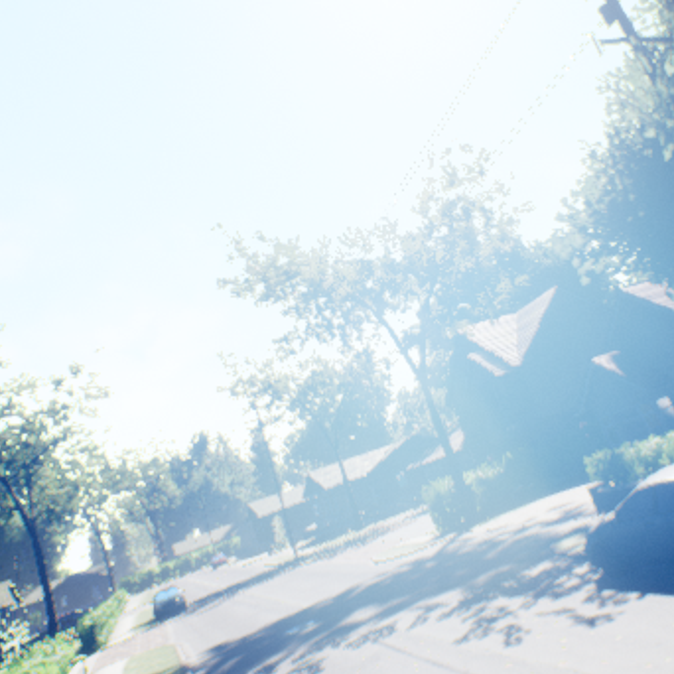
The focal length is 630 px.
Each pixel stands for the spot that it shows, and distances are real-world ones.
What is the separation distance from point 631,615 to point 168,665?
17.7 m

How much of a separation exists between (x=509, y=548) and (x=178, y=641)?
636 inches

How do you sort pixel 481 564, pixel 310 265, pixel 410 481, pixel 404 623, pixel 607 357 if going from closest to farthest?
pixel 404 623 → pixel 481 564 → pixel 607 357 → pixel 310 265 → pixel 410 481

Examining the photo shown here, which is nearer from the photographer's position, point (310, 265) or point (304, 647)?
point (304, 647)

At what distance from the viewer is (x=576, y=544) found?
664 inches

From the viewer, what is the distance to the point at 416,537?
1339 inches

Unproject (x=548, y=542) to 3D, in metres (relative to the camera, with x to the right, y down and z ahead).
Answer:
(6.28, 5.91, 18.86)

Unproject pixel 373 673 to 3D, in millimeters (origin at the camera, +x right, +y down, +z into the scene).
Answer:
(793, 6377, 13091)

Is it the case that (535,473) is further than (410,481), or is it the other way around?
(410,481)

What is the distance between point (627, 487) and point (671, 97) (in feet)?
40.9

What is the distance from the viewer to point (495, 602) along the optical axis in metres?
14.8

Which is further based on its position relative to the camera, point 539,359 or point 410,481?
point 410,481

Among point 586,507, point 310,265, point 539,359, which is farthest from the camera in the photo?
point 539,359

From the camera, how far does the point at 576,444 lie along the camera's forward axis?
114ft

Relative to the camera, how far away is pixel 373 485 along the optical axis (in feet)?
228

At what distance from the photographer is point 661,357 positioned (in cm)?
2850

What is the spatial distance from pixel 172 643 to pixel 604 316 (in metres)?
31.8

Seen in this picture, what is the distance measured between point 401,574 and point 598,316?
25832 mm

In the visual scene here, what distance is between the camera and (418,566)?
24219 millimetres

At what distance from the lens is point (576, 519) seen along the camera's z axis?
70.0 ft

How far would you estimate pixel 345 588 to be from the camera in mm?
25908

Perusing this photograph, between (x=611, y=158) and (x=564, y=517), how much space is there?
44.9 feet

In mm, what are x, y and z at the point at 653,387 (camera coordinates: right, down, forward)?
(14288, 2176, 27655)
